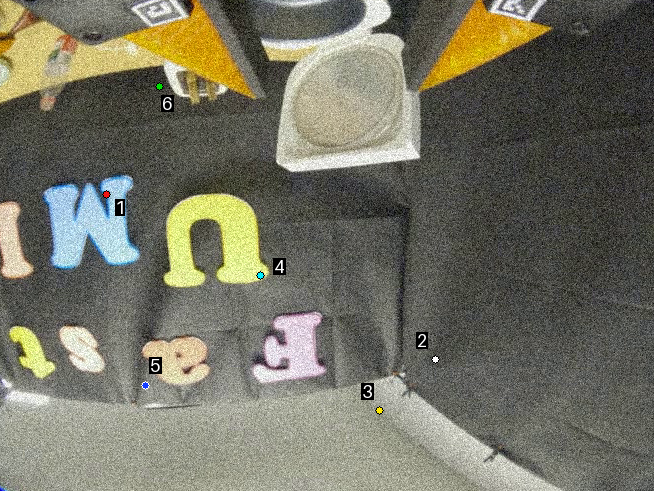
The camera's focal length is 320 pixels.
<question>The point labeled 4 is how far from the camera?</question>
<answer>1046mm</answer>
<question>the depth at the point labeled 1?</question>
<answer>841mm</answer>
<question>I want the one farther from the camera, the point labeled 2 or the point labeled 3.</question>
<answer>the point labeled 3</answer>
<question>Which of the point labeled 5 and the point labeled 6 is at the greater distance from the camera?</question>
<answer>the point labeled 5</answer>
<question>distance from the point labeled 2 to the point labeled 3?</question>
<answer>2381mm</answer>
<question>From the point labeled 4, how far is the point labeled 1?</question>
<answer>615mm</answer>
